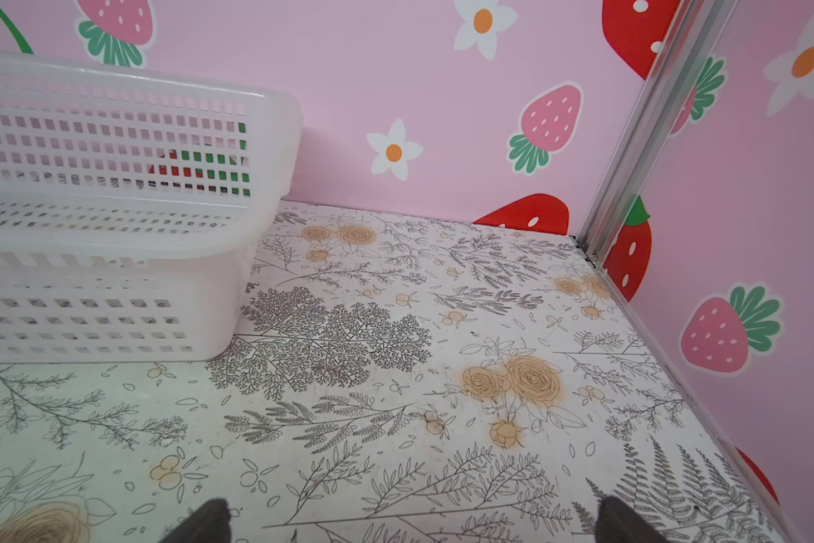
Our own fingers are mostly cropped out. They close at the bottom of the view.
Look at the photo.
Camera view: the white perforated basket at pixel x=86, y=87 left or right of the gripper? Left.
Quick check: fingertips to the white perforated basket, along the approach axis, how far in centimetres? 30.9 cm.
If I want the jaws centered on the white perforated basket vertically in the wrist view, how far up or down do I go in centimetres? Up: 10.1 cm.
